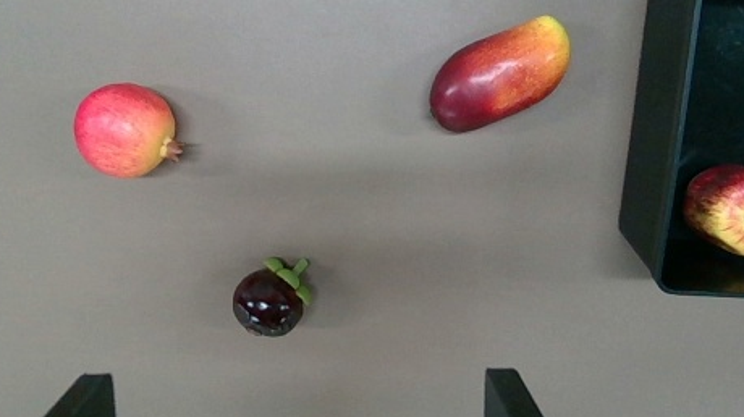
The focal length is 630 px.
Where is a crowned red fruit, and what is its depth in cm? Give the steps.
Location: (123, 131)
Endpoints: (77, 142), (176, 118)
Size in the image = √((176 - 77)² + (142 - 118)²) = 102 px
Real size ≈ 7.8 cm
Depth = focal length × real size / size in the image = 630 × 7.8 / 102 = 48.2 cm
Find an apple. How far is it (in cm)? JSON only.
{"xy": [739, 207], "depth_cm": 48.0}
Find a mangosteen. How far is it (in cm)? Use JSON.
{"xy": [272, 298], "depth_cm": 51.7}
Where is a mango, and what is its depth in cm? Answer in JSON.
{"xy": [500, 71], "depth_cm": 46.9}
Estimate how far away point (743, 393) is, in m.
0.58
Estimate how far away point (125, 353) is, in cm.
59.7
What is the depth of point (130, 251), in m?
0.57
